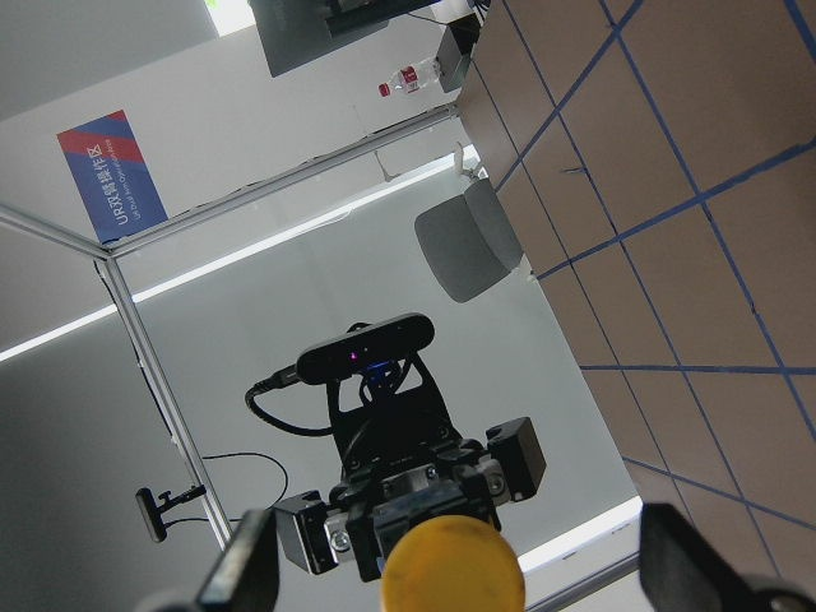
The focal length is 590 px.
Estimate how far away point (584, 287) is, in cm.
120.9
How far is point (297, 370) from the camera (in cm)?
35.3
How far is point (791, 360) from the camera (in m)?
0.719
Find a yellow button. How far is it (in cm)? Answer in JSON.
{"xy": [451, 564], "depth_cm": 16.8}
